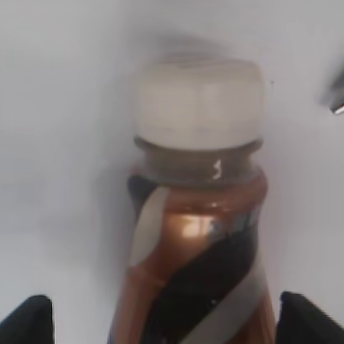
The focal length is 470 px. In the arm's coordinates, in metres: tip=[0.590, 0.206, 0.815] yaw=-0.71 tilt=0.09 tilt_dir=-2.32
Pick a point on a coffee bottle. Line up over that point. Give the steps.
Coffee bottle: at (191, 306)
Where the gripper would land: (166, 317)
Gap right in the image ~ 0.007 m
Gap up in the image ~ 0.004 m
Image right, in the arm's axes = (cos(yaw), sin(yaw)) = (cos(-0.71), sin(-0.71)) = (0.758, -0.652)
Image up, in the arm's axes = (-sin(yaw), cos(yaw)) = (0.652, 0.758)
Move = gap right * image right + gap up * image up = 0.007 * (0.758, -0.652) + 0.004 * (0.652, 0.758) = (0.008, -0.002) m
New position = tip + move = (0.590, 0.206) + (0.008, -0.002) = (0.598, 0.204) m
Distance to move = sqrt(0.008**2 + (-0.002)**2) = 0.008 m
Already lined up (within 0.02 m)? 0.008 < 0.02, so yes
